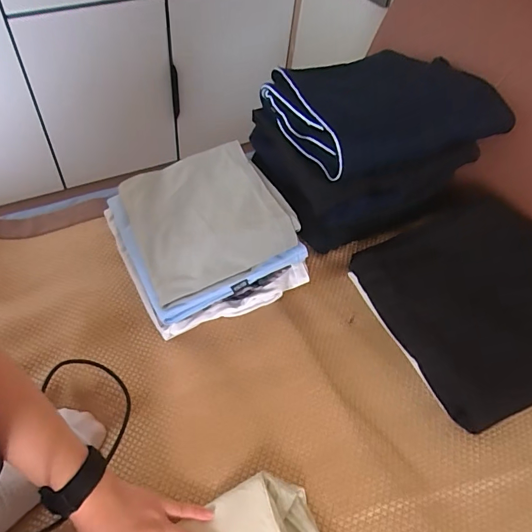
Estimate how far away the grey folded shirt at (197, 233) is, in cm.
62.2
